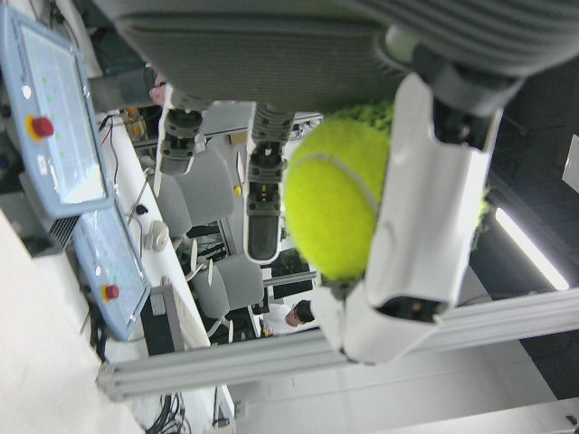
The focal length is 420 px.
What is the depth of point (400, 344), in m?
0.095
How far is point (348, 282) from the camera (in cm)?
10.9
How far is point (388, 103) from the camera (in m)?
0.100
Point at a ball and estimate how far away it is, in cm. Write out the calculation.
Location: (336, 212)
Edge pixels: (320, 273), (345, 109)
Size in the image = √((345 - 320)² + (273 - 109)²) = 166 px
Actual size ≈ 4.4 cm
Depth = focal length · actual size / size in the image = 420 · 4.4 / 166 = 11.1 cm
